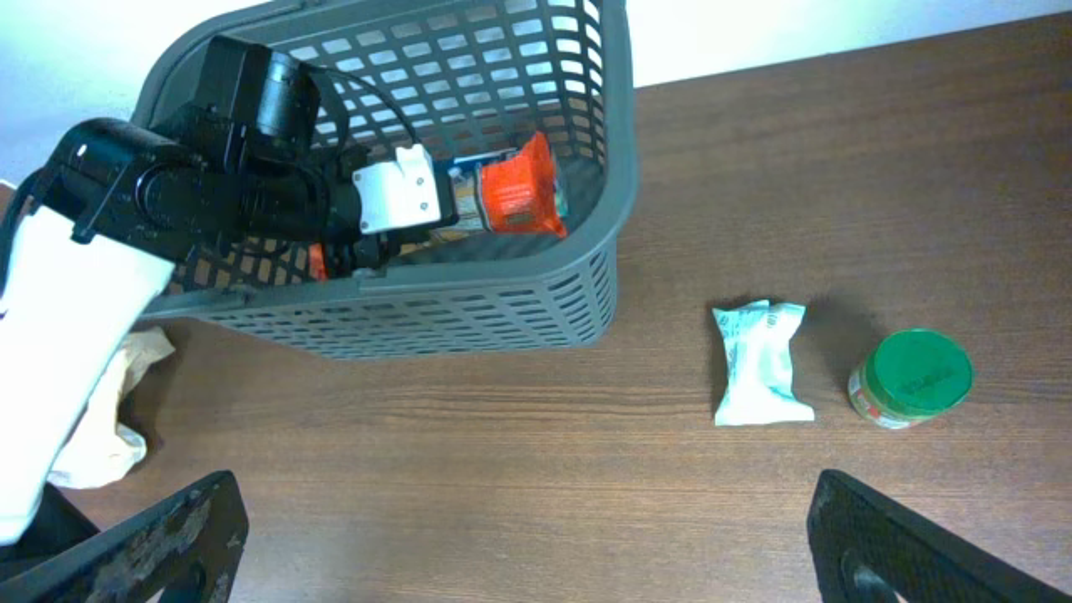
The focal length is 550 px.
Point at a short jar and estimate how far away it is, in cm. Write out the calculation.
Pixel: (910, 377)
Edge pixels: (853, 405), (964, 350)
Size in the image = √((964 − 853)² + (405 − 350)²) = 124 px
Physical size ≈ 9.5 cm
Distance = focal length × physical size ÷ size in the image = 550 × 9.5 ÷ 124 = 42.1 cm
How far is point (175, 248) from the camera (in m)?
0.317
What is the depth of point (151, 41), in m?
0.646
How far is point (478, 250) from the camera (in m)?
0.633
